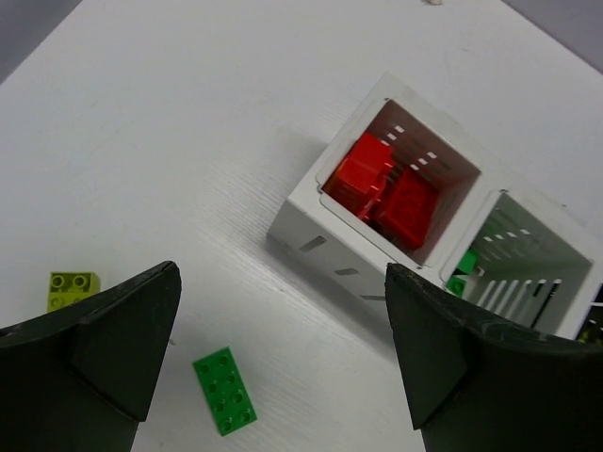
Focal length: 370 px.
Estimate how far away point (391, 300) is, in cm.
13.8
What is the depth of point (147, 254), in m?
0.315
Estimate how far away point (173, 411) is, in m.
0.299
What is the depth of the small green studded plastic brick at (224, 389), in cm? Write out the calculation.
Physical size ≈ 6.3 cm
Edge pixels: (210, 355), (239, 427)
Size in pixels = √((239 - 210)² + (427 - 355)²) = 78 px
Distance = focal length · physical size / size in pixels = 370 · 6.3 / 78 = 29.9 cm
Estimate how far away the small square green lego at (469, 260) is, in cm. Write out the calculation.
Physical size ≈ 2.0 cm
Edge pixels: (462, 272), (475, 251)
Size in pixels = √((475 - 462)² + (272 - 251)²) = 25 px
Distance = focal length · physical size / size in pixels = 370 · 2.0 / 25 = 29.6 cm
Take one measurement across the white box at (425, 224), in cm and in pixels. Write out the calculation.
Physical size ≈ 18.6 cm
Edge pixels: (324, 152), (576, 332)
Size in pixels = √((576 - 324)² + (332 - 152)²) = 310 px
